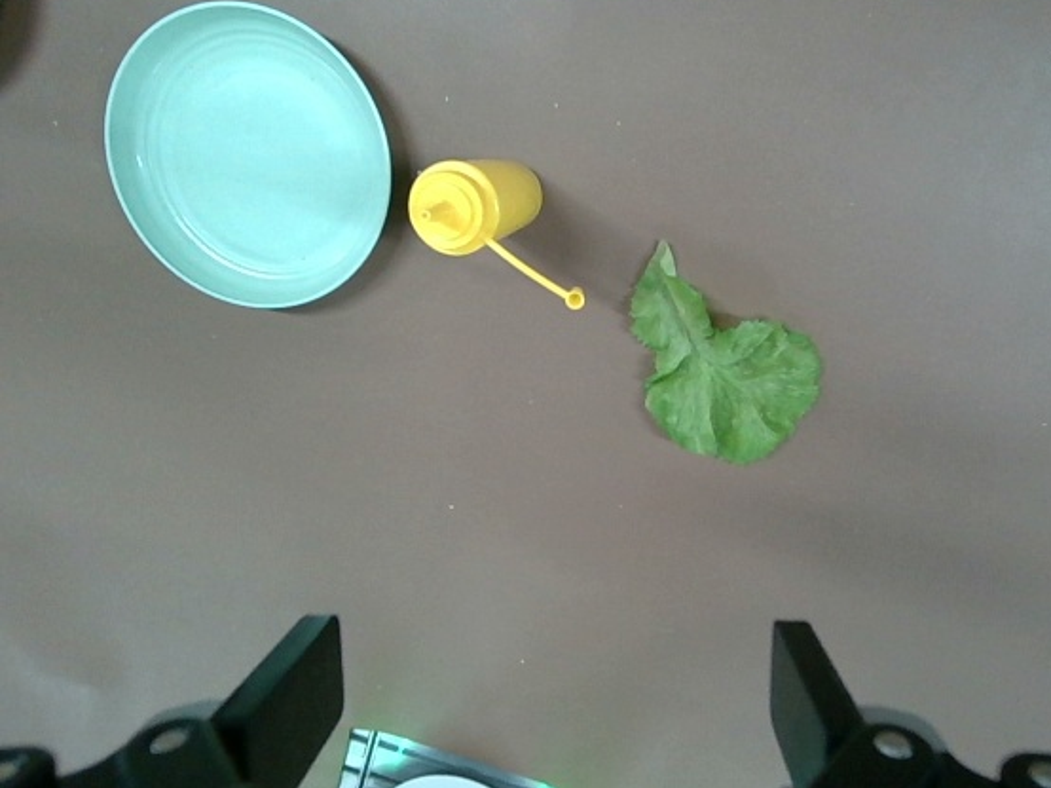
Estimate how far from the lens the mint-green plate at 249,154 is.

50.9 cm

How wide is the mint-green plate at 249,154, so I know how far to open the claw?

19.8 cm

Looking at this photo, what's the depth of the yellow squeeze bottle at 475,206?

36.5 cm

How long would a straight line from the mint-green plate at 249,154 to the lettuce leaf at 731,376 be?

37.2 cm

